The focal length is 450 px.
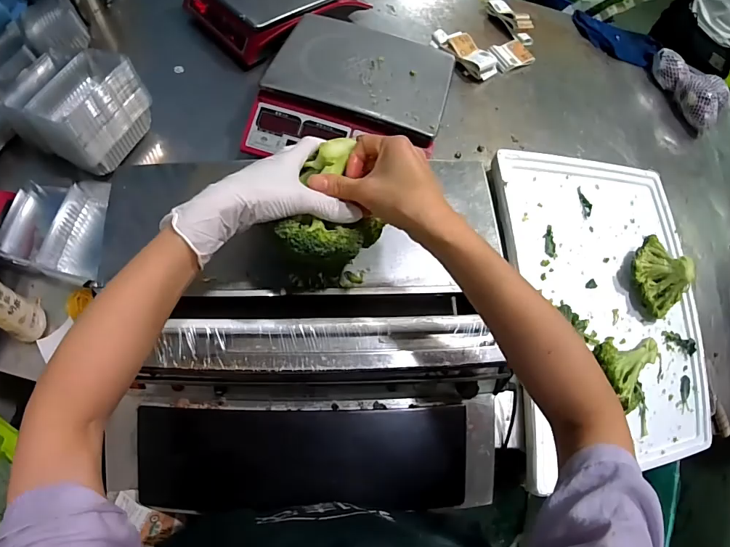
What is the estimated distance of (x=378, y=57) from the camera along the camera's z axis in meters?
0.696

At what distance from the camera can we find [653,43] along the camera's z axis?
3.300 feet

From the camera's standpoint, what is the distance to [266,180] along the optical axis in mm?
356

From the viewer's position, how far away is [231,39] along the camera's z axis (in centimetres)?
77.3

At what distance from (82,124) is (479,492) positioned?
74.9 centimetres

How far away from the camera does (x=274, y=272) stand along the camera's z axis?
0.489 metres

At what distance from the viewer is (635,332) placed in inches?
25.76

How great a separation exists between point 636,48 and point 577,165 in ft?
1.964

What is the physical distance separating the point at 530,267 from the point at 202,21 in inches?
32.17

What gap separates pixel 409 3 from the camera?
931mm

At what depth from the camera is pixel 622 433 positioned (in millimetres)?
306

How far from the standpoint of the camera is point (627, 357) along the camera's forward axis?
539 millimetres

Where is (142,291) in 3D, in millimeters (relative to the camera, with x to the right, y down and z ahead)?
(-160, 13, 295)

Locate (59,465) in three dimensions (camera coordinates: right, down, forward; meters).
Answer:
(-0.189, 0.127, 0.218)

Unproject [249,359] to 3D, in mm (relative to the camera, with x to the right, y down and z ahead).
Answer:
(-118, 90, 447)

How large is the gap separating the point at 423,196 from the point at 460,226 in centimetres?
3.6

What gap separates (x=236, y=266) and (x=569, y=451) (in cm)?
39.0

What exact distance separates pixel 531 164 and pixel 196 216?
607 millimetres
